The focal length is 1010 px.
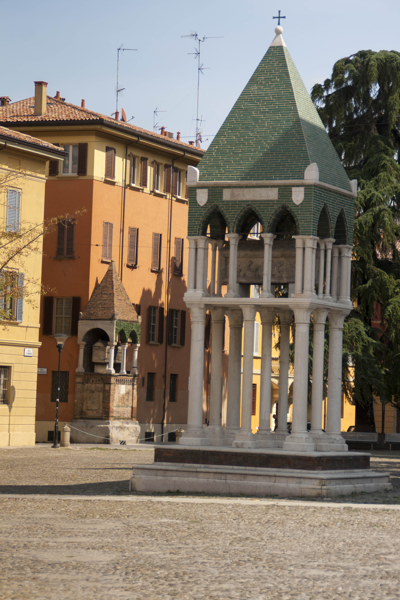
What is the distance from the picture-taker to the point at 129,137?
45469 millimetres

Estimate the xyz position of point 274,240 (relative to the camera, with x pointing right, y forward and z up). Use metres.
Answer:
(1.65, 22.38, 1.32)

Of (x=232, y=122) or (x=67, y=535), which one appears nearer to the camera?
(x=67, y=535)

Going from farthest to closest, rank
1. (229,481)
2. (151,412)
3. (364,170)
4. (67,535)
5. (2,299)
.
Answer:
(151,412), (364,170), (2,299), (229,481), (67,535)

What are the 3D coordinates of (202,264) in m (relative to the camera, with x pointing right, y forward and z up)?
(0.04, 20.44, 0.71)

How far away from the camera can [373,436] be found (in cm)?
3962

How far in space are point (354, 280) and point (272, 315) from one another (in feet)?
61.1

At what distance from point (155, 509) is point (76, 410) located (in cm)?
2605

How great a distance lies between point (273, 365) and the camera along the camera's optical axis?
189ft

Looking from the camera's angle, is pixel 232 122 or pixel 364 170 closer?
pixel 232 122

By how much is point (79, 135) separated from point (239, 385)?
25.1m

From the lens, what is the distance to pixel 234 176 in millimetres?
20297

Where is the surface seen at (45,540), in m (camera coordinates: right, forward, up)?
(-1.83, 11.98, -2.87)

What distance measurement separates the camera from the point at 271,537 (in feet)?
42.5

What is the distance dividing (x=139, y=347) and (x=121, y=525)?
32.3 meters

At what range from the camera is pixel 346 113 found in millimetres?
41469

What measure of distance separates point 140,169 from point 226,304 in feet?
90.4

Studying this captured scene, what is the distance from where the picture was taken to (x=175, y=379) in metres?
49.2

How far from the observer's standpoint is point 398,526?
14.4 metres

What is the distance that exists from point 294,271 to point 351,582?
11.6m

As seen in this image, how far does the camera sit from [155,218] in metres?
47.9

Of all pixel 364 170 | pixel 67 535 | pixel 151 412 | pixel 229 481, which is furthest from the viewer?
pixel 151 412

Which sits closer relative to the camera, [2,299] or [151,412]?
[2,299]
